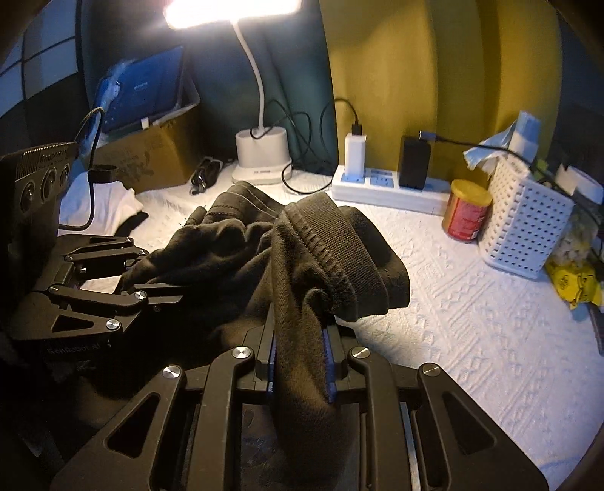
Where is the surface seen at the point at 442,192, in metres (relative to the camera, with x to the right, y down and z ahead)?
(0.202, -0.077, 0.281)

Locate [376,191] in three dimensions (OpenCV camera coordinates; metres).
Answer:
(0.103, -0.074, 0.296)

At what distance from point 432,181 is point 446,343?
248mm

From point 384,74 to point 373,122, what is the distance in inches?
3.01

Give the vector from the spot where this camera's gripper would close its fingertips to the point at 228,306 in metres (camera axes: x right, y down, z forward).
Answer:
(-0.045, 0.000, 0.005)

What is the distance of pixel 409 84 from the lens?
0.22m

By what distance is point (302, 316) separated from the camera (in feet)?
0.32

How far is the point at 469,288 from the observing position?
189 mm

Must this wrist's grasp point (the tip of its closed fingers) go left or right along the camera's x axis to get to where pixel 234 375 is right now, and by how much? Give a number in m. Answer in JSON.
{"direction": "left", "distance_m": 0.023}

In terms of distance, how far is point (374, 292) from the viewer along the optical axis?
0.332 ft

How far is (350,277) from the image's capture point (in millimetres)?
100

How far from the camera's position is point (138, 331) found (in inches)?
3.85

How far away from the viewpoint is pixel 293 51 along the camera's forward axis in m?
0.25

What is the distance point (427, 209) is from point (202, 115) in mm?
447

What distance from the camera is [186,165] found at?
39.4cm

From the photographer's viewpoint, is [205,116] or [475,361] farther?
[205,116]

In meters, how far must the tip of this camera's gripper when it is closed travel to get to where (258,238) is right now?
0.05

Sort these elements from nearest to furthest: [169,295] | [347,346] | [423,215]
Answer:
[347,346] → [169,295] → [423,215]

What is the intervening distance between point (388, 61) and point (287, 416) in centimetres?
35.0

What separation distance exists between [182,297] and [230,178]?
0.32 metres

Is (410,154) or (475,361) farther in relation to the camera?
(410,154)

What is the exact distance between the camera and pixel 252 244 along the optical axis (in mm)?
147

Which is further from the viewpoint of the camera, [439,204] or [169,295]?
[439,204]

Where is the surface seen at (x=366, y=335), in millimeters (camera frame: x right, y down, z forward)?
(54, 71, 173)

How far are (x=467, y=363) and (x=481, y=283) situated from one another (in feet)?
0.32

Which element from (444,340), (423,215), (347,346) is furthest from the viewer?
(423,215)

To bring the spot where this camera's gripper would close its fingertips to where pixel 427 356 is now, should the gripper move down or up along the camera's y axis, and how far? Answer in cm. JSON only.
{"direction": "down", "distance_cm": 5.1}
